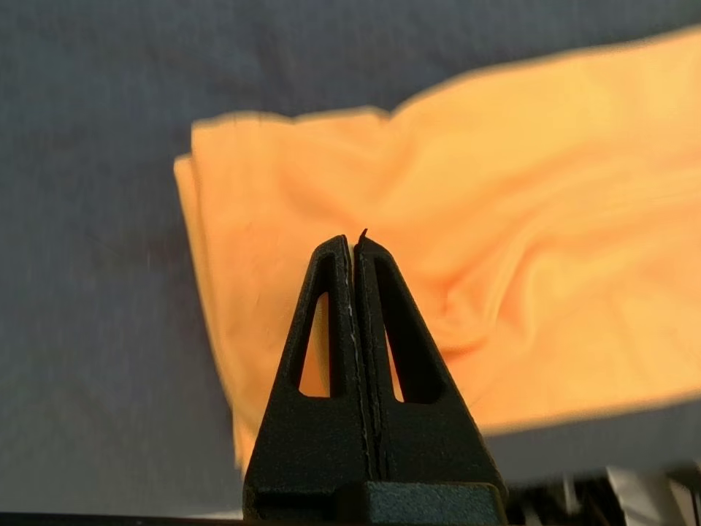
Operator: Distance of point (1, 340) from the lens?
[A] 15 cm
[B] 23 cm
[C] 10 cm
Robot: A
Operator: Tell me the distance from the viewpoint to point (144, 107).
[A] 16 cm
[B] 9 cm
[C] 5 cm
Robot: A
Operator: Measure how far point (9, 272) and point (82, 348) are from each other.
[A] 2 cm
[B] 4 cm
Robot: B
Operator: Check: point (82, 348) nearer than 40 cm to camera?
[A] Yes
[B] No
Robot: A
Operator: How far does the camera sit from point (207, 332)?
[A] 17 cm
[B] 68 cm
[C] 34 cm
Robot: A
